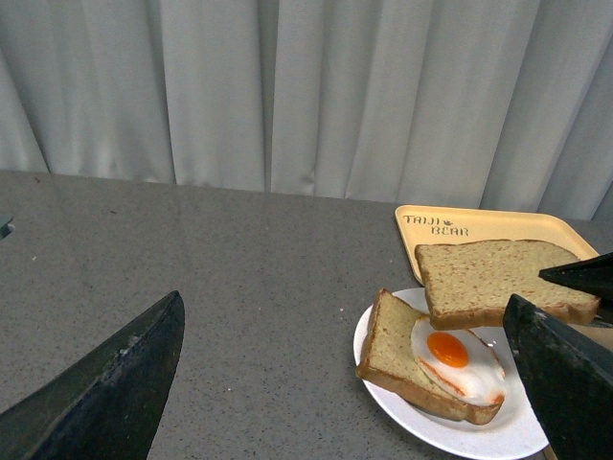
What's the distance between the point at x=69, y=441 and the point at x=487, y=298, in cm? They're about 32.4 centimetres apart.
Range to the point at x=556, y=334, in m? Depth: 0.080 metres.
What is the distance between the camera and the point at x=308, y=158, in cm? Looks like 69.3 centimetres.
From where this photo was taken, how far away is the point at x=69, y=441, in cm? Looks like 5.8 centimetres.
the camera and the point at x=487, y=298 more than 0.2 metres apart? yes
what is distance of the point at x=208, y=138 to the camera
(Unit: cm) Roughly 68.8 centimetres from the viewpoint.
